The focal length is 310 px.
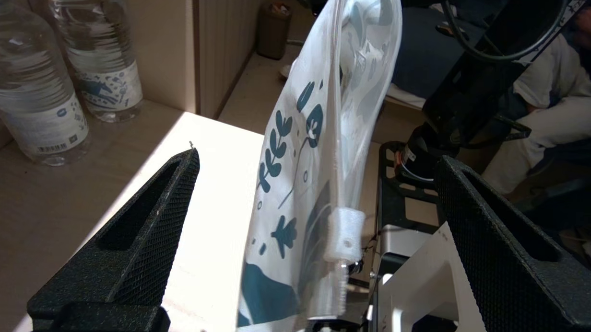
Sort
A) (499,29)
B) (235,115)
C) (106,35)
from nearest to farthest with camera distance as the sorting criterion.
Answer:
(106,35)
(499,29)
(235,115)

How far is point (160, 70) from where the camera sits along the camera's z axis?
414 mm

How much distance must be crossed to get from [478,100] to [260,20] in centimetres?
166.9

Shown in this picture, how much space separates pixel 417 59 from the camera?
1400 mm

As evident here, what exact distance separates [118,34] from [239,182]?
216 millimetres

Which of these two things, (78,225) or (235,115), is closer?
(78,225)

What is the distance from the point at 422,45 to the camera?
4.561 ft

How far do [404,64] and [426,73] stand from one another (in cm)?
10.3

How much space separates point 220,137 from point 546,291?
1.337 feet

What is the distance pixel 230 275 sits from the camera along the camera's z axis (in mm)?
313

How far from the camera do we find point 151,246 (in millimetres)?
82

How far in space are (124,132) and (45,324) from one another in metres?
0.40

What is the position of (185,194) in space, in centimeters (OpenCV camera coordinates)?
(-3.8, 1.0, 10.8)

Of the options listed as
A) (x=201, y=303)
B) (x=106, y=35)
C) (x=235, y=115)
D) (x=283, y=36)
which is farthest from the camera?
(x=283, y=36)

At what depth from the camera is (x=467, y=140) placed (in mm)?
509

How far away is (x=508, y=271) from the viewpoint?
0.268ft

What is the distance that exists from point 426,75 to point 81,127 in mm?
1392

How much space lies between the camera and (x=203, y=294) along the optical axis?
0.967 ft

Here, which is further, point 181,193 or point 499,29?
point 499,29

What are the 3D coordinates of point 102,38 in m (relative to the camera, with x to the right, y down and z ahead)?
(-0.209, -0.138, 0.336)

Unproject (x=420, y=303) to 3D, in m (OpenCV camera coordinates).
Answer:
(0.144, 0.160, 0.356)

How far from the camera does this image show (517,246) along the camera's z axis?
82mm

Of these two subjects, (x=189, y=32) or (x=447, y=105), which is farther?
(x=447, y=105)
